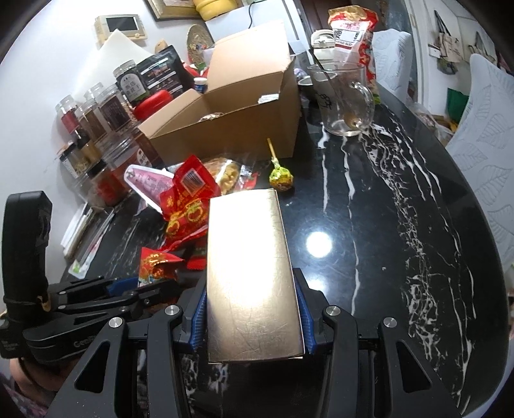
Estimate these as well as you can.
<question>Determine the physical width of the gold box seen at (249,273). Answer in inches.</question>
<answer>1.7</answer>
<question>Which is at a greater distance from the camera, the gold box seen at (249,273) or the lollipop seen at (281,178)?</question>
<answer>lollipop</answer>
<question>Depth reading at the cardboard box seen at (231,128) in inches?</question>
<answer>9.6</answer>
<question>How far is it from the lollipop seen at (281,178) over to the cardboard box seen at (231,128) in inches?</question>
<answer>4.0</answer>
